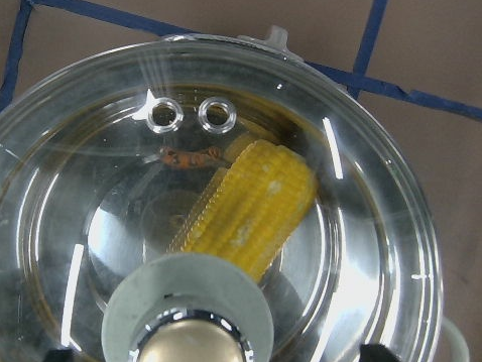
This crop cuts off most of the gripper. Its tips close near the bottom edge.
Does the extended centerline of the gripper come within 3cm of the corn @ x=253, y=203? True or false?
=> false
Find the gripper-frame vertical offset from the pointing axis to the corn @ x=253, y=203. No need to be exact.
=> up 4cm
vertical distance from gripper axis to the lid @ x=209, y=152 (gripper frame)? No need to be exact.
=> up 6cm
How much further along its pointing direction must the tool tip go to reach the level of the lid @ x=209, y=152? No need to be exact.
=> 14cm
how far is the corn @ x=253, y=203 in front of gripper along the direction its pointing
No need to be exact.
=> 9cm
